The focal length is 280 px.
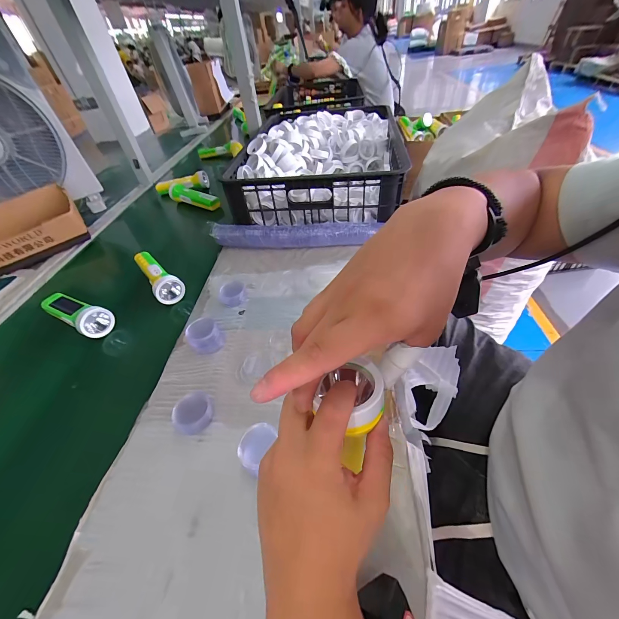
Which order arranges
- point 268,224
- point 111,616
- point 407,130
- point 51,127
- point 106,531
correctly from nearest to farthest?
point 111,616 < point 106,531 < point 268,224 < point 51,127 < point 407,130

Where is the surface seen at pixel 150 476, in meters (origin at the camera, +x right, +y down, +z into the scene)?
(-0.179, 0.187, 0.316)

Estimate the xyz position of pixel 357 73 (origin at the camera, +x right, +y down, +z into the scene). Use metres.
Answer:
(0.269, -1.329, 1.584)

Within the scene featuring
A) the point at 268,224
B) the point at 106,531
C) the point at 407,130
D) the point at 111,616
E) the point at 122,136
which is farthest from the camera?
the point at 407,130

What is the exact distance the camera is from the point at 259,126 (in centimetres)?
86.8

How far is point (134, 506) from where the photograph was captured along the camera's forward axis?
0.30 meters

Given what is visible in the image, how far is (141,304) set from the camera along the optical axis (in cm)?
106.5

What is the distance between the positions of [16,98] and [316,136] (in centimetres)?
72.6

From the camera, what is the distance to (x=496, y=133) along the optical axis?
74.4cm

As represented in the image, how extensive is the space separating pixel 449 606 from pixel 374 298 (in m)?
0.27

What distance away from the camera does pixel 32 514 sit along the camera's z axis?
0.81 metres

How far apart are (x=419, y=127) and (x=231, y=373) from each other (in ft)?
4.46

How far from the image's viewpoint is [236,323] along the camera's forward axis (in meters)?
0.48

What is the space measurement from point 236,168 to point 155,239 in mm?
676

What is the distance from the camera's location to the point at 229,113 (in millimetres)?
1719

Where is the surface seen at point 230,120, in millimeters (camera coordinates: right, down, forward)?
(-481, -1155, 1720)

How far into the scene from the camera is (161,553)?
27.0 centimetres

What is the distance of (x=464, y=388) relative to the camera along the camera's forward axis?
45.2cm

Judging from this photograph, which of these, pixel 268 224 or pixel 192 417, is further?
pixel 268 224

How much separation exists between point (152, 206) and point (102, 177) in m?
0.26

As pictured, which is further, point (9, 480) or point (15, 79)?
point (9, 480)

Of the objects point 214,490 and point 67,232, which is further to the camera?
point 67,232

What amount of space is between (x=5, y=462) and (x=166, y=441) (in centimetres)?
82.6
